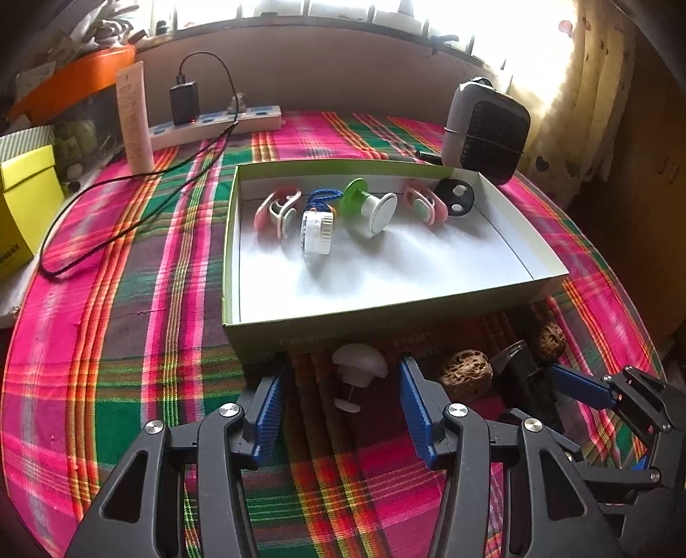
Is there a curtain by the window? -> Yes, a light-coloured curtain hangs by the window on the right.
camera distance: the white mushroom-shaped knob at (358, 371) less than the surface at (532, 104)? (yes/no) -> yes
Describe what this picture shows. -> Black gripper fingers with blue pads reach toward a table where a shallow open box holds several small items, with walnuts, a white mushroom-shaped piece, a cable and other objects around it.
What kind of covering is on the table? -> The table is covered with a brightly coloured plaid cloth, mostly pink with green, yellow and orange.
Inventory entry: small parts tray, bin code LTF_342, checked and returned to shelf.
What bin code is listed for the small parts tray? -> The bin code listed is LTF_342.
